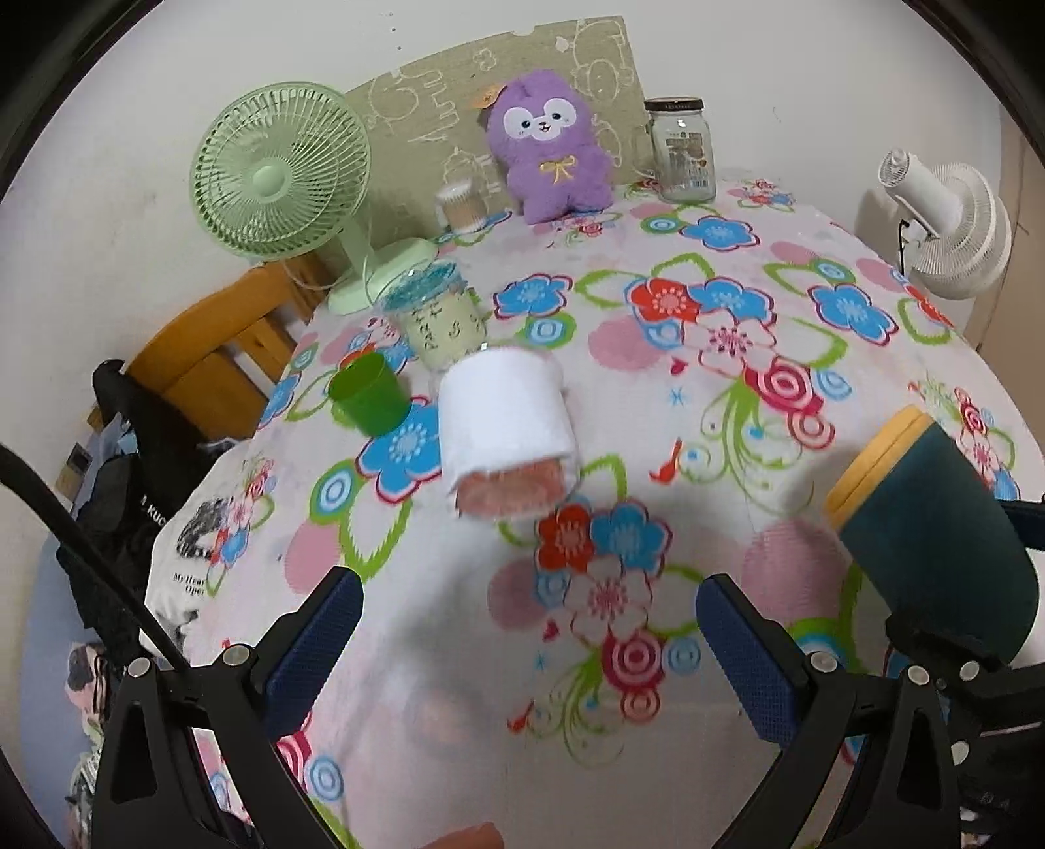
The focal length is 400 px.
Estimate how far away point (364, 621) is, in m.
0.204
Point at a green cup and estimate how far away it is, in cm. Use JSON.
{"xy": [368, 393], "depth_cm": 26.4}
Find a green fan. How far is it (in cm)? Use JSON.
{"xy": [281, 169], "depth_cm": 26.6}
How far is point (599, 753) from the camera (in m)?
0.134
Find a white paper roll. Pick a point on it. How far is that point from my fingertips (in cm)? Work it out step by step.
Where the fingertips would meet: at (525, 560), depth ≈ 13.1 cm
White paper roll: at (502, 411), depth ≈ 18.2 cm
Ahead = object depth − fingertip depth = 18.2 − 13.1 = 5.1 cm
Right of the fingertips ≈ -1.1 cm
Down from the fingertips ≈ -5.5 cm
Total distance = √(ahead² + right² + down²) = √(5.1² + (-1.1)² + (-5.5)²) = 7.6 cm
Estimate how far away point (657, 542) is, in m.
0.185
